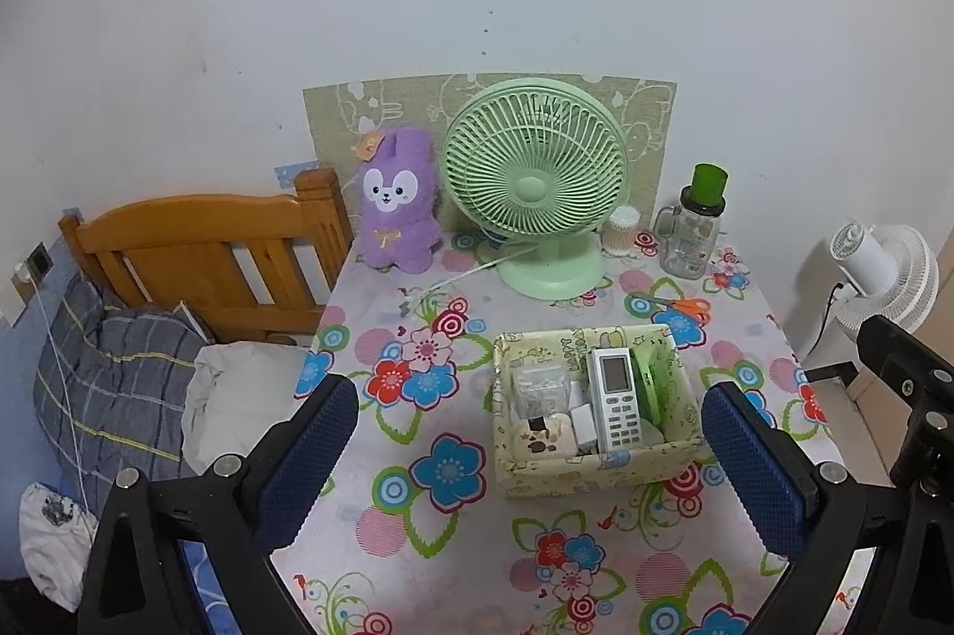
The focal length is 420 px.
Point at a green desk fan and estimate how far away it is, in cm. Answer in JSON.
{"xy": [535, 154], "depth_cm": 42.2}
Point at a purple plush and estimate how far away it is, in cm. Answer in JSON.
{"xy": [400, 230], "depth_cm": 61.3}
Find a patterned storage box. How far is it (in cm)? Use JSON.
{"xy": [580, 474], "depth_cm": 33.3}
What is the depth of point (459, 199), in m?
0.51
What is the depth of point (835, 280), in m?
0.90
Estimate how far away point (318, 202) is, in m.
0.64
